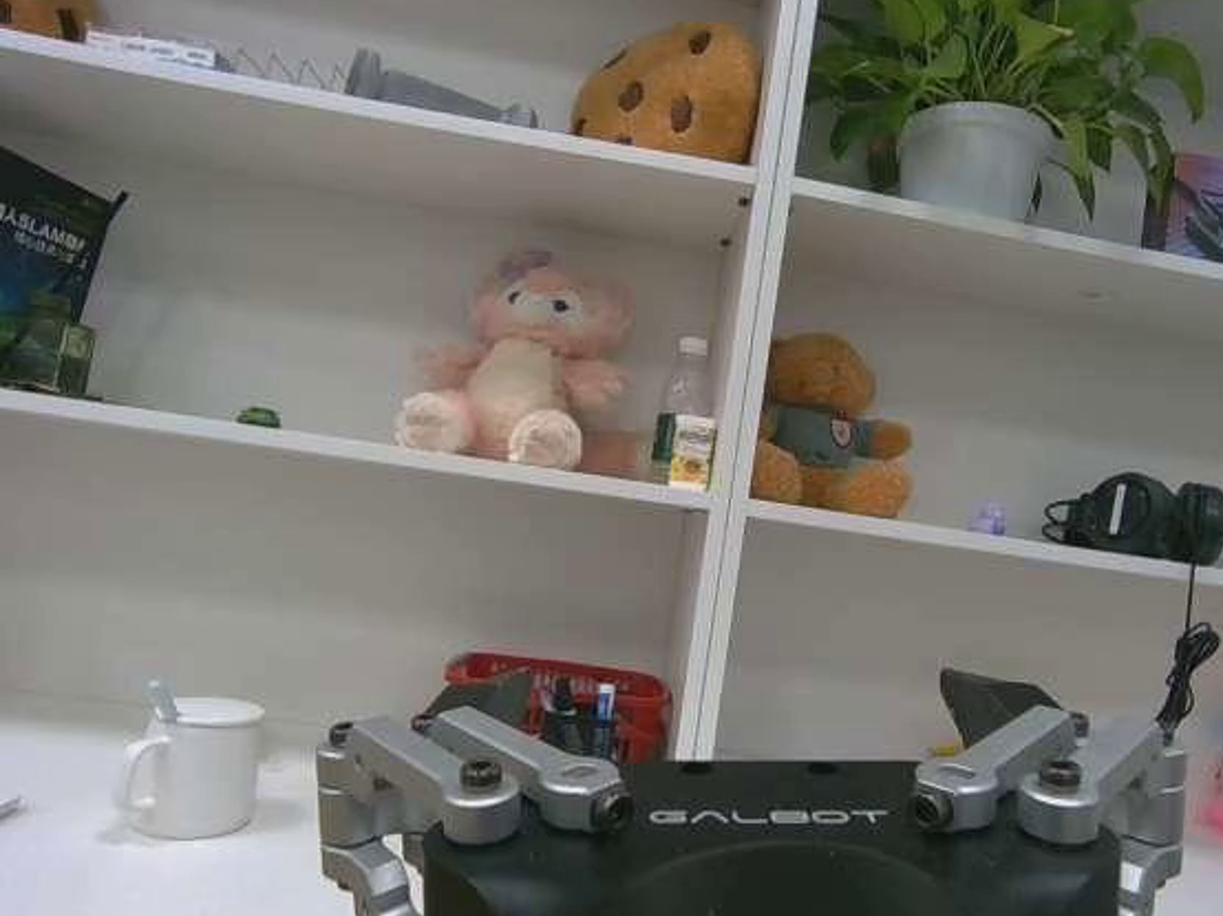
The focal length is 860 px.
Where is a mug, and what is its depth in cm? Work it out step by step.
Pixel: (195, 764)
Edges: (182, 839), (202, 697)
Apparent span = sqrt((202 - 182)**2 + (839 - 697)**2) = 143 px
Physical span ~ 11.1 cm
Distance from the camera = focal length * physical span / apparent span = 860 * 11.1 / 143 = 66.8 cm
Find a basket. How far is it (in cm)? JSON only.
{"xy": [566, 700], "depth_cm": 84.3}
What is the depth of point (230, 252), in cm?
105.2
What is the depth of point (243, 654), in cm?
103.3
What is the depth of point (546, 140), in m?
0.859
